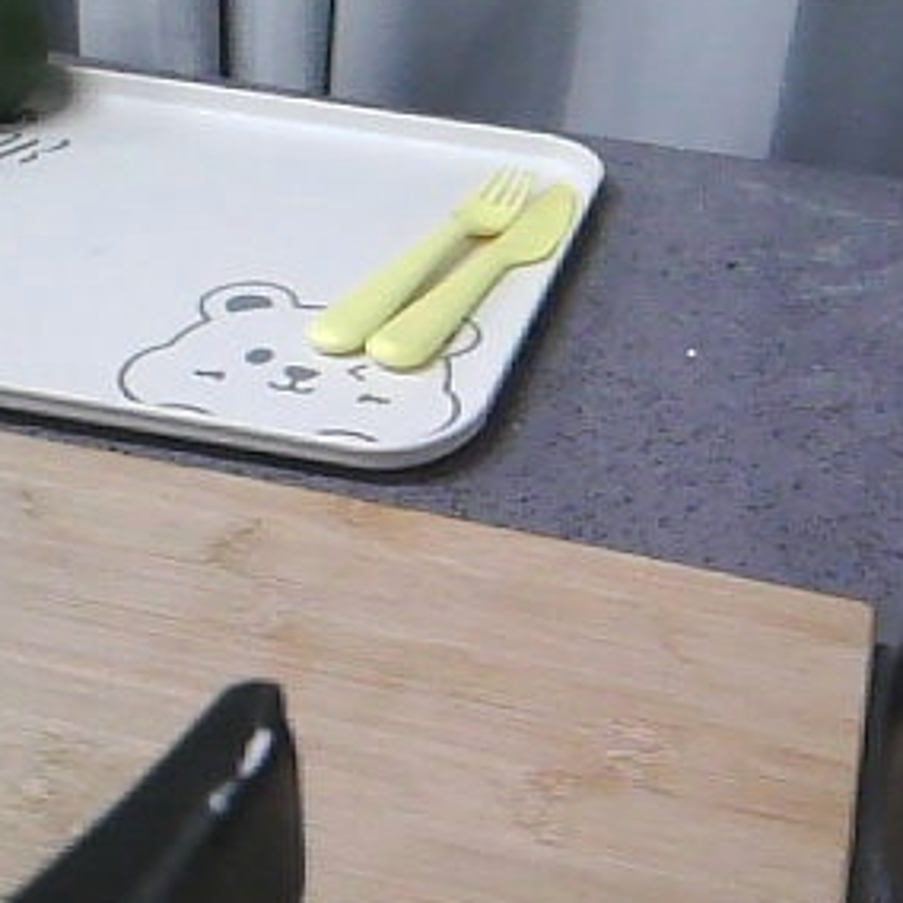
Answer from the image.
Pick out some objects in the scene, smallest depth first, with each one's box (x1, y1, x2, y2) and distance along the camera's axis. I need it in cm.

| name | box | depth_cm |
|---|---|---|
| yellow fork | [308, 169, 531, 356] | 55.1 |
| yellow knife | [366, 184, 579, 372] | 55.1 |

